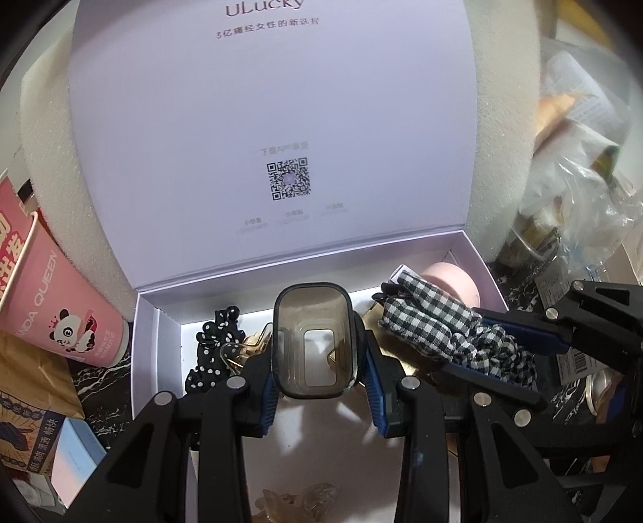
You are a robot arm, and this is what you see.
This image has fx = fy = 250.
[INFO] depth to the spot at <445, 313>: 4 inches
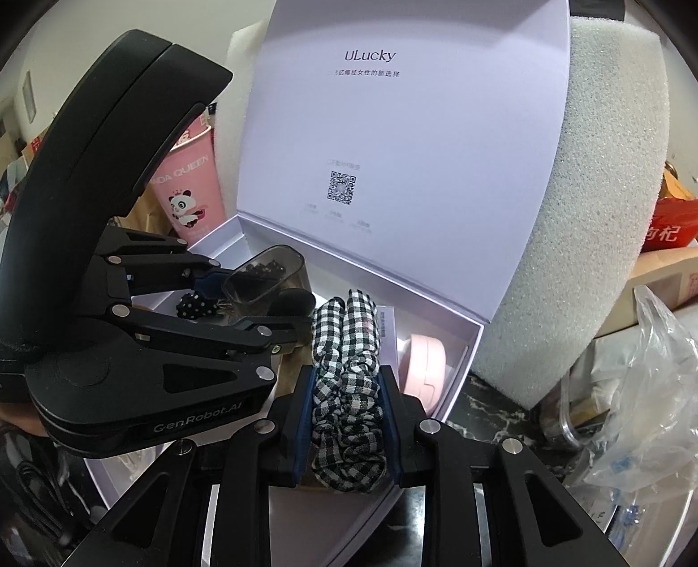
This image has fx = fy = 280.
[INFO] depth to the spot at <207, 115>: 9 inches
